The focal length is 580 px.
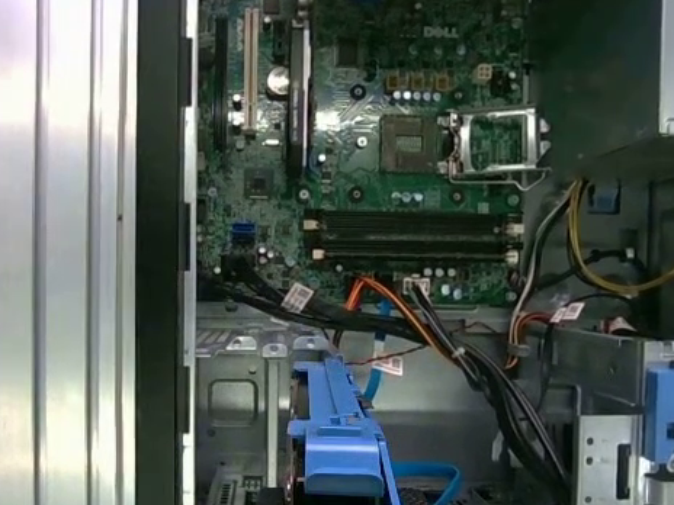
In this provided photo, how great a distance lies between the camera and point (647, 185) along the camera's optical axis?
46.5 centimetres

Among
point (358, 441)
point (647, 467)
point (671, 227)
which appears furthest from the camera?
point (671, 227)

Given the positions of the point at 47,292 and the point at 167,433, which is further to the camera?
the point at 47,292

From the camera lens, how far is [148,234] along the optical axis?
0.841 ft

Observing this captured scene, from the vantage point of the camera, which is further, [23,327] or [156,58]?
[23,327]

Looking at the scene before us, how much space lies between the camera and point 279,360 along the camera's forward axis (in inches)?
16.84

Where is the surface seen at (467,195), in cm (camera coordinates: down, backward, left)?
(-4.2, -43.9, -9.6)

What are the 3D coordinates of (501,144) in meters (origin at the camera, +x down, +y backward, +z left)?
(-0.080, -0.442, -0.122)

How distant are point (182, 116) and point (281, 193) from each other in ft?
0.53

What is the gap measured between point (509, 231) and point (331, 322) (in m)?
0.15

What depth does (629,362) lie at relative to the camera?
0.31 meters

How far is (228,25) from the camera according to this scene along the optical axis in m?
0.42

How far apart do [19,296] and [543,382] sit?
0.38 meters

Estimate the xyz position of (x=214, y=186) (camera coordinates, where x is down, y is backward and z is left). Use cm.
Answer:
(-4.7, -41.6, 8.9)

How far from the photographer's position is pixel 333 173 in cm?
42.8

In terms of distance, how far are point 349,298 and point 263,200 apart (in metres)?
0.09

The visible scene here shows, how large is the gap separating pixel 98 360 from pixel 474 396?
0.29 m

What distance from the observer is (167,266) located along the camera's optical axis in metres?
0.26

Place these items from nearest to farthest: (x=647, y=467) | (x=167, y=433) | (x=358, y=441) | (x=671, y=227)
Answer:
(x=358, y=441), (x=167, y=433), (x=647, y=467), (x=671, y=227)

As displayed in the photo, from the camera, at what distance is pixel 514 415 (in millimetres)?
342

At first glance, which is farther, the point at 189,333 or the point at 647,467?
the point at 647,467

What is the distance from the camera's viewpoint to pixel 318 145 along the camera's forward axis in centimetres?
42.8

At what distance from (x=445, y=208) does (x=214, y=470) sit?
0.858ft
